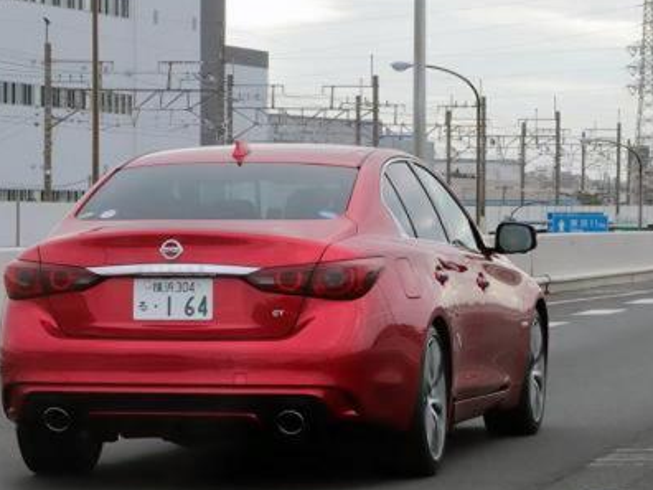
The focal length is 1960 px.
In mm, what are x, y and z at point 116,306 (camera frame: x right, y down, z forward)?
(-855, 248, 8009)

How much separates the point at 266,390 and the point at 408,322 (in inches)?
30.2

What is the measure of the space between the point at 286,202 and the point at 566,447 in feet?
7.58

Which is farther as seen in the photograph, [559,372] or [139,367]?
[559,372]

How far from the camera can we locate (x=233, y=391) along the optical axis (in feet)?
25.5

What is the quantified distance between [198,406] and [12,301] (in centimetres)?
105

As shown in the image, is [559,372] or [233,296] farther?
[559,372]

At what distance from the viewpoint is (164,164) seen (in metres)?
8.80

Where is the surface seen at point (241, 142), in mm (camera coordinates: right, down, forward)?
(-376, -453, 8696)

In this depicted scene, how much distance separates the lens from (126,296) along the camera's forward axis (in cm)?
800

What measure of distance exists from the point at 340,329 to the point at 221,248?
23.0 inches

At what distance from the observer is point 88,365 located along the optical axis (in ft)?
26.1

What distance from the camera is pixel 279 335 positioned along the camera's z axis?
785 cm

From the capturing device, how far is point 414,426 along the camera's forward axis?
327 inches

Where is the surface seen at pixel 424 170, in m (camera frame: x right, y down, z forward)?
(0.49, -0.37, 9.84)

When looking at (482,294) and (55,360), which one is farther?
(482,294)

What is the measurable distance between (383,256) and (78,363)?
1.33 metres

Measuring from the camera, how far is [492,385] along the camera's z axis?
9.63 m

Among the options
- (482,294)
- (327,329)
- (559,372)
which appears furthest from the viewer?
(559,372)

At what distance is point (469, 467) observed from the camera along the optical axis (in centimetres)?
908

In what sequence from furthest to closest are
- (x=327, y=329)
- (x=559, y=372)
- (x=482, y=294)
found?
(x=559, y=372) → (x=482, y=294) → (x=327, y=329)

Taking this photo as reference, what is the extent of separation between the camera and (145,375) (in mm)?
7868

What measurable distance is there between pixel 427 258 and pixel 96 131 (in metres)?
37.8
